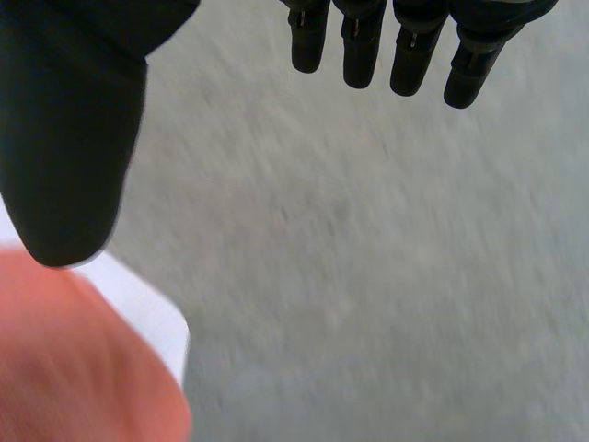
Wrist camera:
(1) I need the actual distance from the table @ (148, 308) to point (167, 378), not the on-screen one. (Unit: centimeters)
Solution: 19.8 cm.
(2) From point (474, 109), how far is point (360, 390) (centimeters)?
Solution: 50.5 cm.
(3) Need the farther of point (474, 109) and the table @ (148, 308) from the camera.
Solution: Point (474, 109).
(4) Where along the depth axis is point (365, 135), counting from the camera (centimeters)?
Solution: 53.3 cm.
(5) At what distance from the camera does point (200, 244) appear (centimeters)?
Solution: 52.5 cm.
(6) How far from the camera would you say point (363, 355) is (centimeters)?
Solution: 61.9 cm.
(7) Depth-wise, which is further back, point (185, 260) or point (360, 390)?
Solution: Point (360, 390).
